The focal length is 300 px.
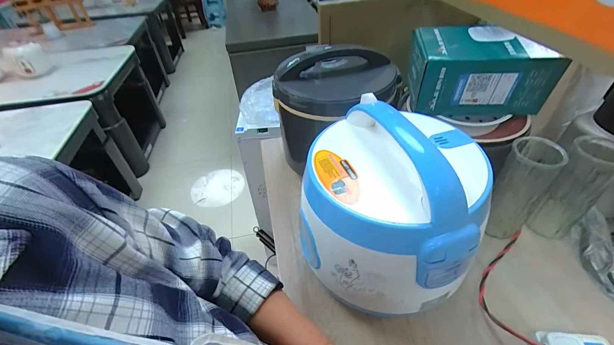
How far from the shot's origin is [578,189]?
0.508m

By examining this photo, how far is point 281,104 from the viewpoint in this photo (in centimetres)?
61.3

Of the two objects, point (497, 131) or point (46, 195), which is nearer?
point (46, 195)

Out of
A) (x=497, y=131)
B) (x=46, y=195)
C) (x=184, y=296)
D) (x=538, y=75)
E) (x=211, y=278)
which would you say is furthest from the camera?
(x=497, y=131)

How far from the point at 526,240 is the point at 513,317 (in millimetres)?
162

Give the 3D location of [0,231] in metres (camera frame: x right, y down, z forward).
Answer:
(-0.164, 0.032, 0.160)

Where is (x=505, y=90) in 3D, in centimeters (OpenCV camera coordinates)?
(34.2, -14.0, 51.6)

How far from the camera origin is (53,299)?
0.162 m

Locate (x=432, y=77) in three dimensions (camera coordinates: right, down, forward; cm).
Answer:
(21.5, -16.3, 51.4)

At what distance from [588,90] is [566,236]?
31.1cm

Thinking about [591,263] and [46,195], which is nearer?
[46,195]

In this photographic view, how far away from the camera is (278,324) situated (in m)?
0.348

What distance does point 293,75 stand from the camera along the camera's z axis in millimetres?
609

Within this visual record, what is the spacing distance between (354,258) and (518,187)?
1.102 ft

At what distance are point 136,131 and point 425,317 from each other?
239.6cm

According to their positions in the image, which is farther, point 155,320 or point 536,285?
point 536,285

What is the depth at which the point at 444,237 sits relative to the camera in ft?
1.132

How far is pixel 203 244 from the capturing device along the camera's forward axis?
0.354 meters

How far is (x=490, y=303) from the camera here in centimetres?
49.4

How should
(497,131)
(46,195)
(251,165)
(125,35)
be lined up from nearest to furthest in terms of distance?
(46,195) → (497,131) → (251,165) → (125,35)

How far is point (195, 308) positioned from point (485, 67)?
53.4cm

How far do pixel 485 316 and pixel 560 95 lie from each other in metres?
0.485

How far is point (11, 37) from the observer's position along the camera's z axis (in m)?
1.680
